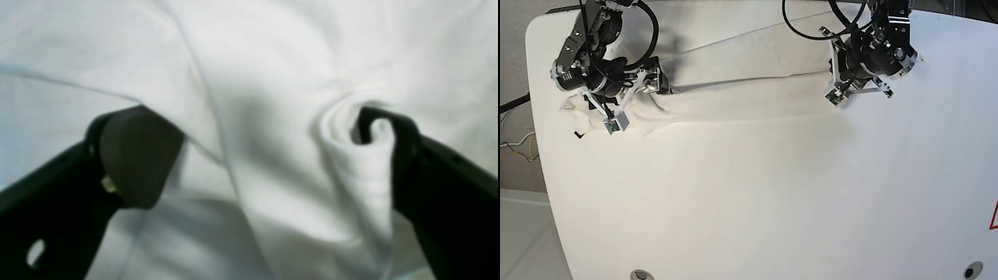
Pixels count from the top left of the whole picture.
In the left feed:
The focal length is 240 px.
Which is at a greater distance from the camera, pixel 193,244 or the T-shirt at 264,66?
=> Pixel 193,244
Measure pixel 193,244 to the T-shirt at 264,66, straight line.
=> About 11.2 cm
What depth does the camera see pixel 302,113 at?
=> About 9.0 cm
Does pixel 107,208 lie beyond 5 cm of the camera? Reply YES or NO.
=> YES
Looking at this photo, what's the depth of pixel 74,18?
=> About 14.9 cm
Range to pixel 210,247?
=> About 14.4 cm
